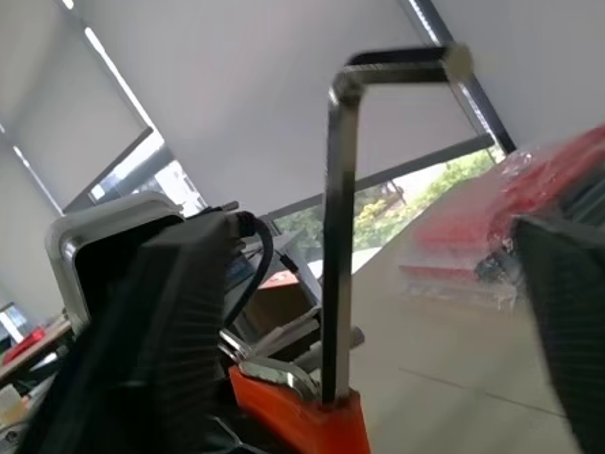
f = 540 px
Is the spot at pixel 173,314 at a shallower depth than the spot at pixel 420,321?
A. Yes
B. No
A
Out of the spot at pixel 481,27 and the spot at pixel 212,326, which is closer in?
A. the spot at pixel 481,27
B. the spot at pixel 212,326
B
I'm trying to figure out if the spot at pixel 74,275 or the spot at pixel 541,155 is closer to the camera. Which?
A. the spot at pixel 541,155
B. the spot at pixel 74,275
B
